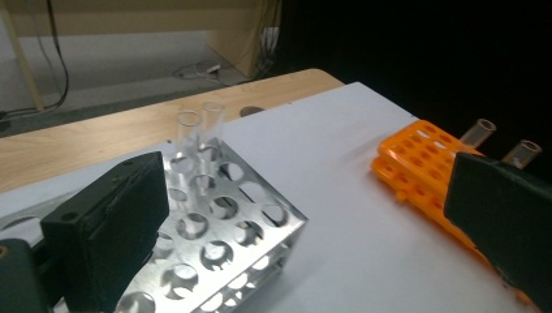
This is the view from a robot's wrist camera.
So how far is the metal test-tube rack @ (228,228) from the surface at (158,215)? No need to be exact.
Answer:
0.09 m
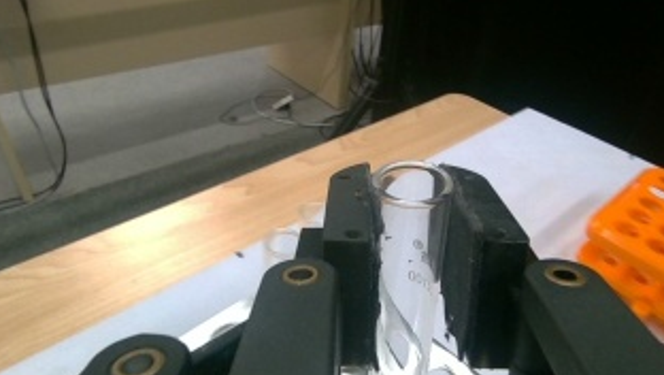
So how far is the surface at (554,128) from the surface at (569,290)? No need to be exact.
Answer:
0.49 m
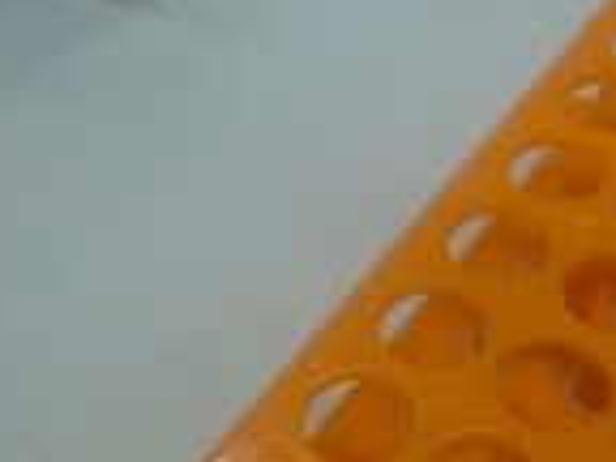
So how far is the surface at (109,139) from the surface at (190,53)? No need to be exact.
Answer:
0.05 m
